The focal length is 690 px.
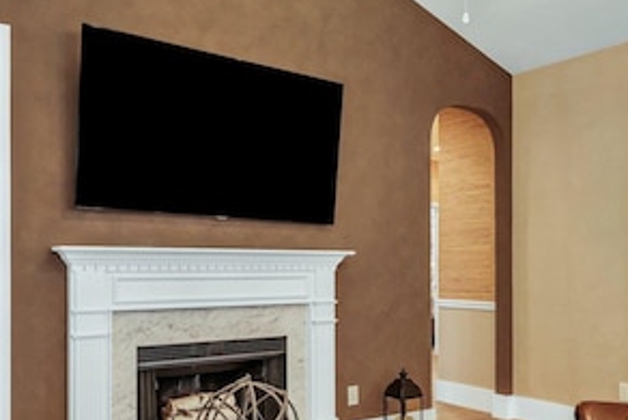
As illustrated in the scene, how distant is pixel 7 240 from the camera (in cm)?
319

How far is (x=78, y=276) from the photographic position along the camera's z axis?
10.9ft

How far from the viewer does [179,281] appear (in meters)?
3.58

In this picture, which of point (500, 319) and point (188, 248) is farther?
point (500, 319)

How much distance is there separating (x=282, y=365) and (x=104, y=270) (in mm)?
1162

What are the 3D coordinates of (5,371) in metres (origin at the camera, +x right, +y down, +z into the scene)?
(-1.38, 0.74, 3.15)

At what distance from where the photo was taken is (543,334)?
16.1 ft

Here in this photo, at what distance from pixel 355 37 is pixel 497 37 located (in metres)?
1.10

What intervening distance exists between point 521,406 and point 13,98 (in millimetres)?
3905

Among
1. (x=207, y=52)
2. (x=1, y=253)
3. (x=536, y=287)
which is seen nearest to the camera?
(x=1, y=253)

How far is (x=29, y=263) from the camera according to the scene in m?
3.29

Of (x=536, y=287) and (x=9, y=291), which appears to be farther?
(x=536, y=287)

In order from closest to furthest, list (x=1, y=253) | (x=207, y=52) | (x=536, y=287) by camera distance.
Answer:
(x=1, y=253)
(x=207, y=52)
(x=536, y=287)

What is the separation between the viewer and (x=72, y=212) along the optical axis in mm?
3440

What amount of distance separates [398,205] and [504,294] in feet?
4.15

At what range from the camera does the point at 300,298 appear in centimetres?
397

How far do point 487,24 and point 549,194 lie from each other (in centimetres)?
128

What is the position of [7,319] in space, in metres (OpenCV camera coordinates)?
(-1.37, 0.50, 3.17)

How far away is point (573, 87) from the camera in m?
4.84

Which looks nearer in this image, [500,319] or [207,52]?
[207,52]

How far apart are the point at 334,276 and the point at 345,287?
179 mm

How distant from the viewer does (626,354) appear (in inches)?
171

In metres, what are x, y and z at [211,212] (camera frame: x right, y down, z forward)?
(-0.54, 0.02, 3.79)
